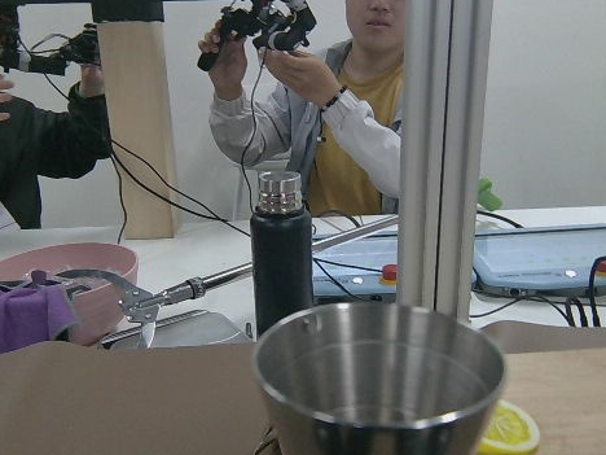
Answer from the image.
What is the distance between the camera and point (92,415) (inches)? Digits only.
18.5
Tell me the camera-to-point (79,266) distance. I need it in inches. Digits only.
33.5
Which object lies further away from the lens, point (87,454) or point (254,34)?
point (254,34)
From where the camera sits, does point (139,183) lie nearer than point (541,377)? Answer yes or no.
No.
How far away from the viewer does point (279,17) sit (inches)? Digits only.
43.4
